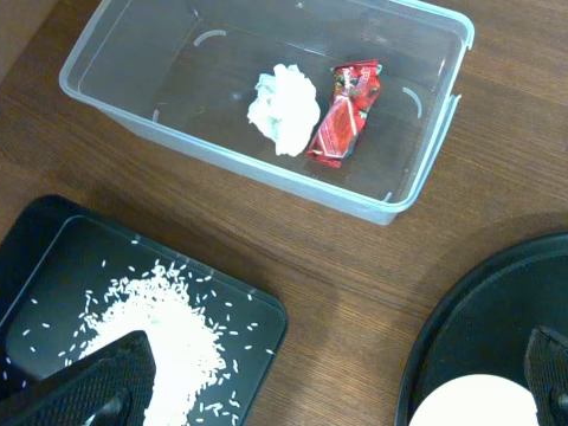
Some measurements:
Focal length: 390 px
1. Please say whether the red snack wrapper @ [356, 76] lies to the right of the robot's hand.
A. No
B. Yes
B
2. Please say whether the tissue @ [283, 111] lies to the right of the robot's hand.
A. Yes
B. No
B
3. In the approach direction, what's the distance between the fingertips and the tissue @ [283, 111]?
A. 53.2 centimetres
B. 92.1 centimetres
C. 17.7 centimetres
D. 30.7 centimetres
D
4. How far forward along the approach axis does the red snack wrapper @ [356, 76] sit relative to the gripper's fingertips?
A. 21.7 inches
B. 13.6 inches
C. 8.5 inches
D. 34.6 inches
B
